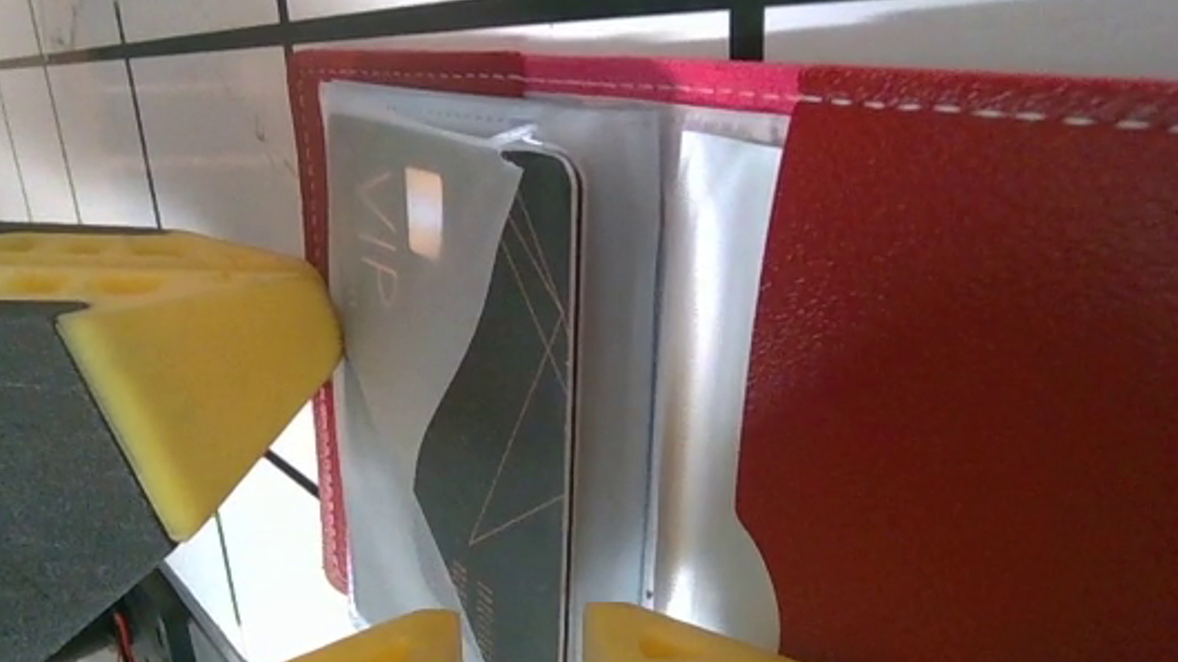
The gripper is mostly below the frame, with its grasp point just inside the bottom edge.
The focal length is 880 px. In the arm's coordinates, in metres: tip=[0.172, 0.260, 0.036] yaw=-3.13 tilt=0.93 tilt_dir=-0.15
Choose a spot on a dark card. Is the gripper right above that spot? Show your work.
Dark card: at (514, 452)
Where the gripper would land: (605, 606)
Offset right in the picture ≈ -0.013 m
Offset up in the picture ≈ 0.015 m
Picture right, in the arm's axes = (cos(yaw), sin(yaw)) = (cos(-3.13), sin(-3.13)) = (-1.000, -0.012)
Picture up, in the arm's axes = (-sin(yaw), cos(yaw)) = (0.012, -1.000)
Move = offset right × picture right + offset up × picture up = -0.013 × (-1.000, -0.012) + 0.015 × (0.012, -1.000) = (0.013, -0.015) m
Goal = tip + move = (0.172, 0.260) + (0.013, -0.015) = (0.185, 0.245) m
Distance to move = √(0.013² + (-0.015)²) = 0.01985 m
Lined up (within 0.02 m)? 0.01985 < 0.02, so yes
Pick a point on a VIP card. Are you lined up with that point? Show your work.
VIP card: at (403, 229)
Where the gripper would land: (605, 606)
Offset right in the picture ≈ -0.038 m
Offset up in the picture ≈ 0.037 m
Picture right, in the arm's axes = (cos(yaw), sin(yaw)) = (cos(-3.13), sin(-3.13)) = (-1.000, -0.012)
Picture up, in the arm's axes = (-sin(yaw), cos(yaw)) = (0.012, -1.000)
Move = offset right × picture right + offset up × picture up = -0.038 × (-1.000, -0.012) + 0.037 × (0.012, -1.000) = (0.038, -0.037) m
Goal = tip + move = (0.172, 0.260) + (0.038, -0.037) = (0.210, 0.223) m
Distance to move = √(0.038² + (-0.037)²) = 0.053 m
Lined up (within 0.02 m)? 0.053 ≥ 0.02, so no
